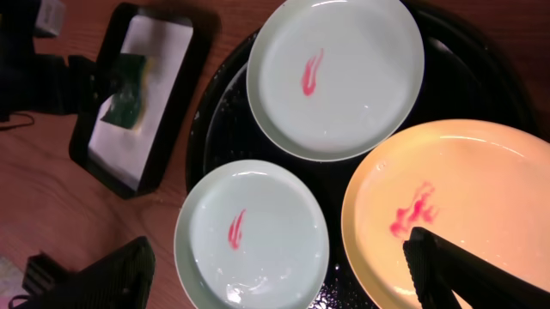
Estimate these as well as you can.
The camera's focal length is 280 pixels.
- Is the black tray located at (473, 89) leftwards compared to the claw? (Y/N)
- N
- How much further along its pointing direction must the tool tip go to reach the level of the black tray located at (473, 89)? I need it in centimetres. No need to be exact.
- 18 centimetres
